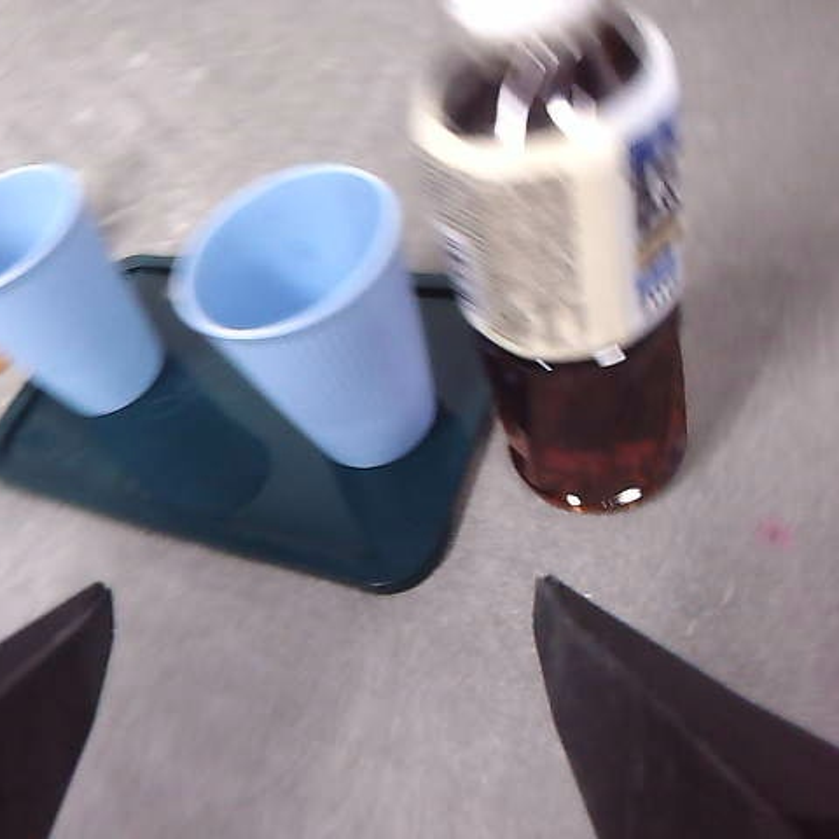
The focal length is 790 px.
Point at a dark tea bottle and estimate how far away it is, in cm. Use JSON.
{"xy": [546, 104], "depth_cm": 17.3}
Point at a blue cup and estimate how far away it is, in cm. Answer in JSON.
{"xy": [69, 322], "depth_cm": 36.1}
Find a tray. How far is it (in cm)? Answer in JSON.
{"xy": [200, 464], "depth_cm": 37.6}
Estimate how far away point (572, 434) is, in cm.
26.2
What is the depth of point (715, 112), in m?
0.390
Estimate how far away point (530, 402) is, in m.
0.256
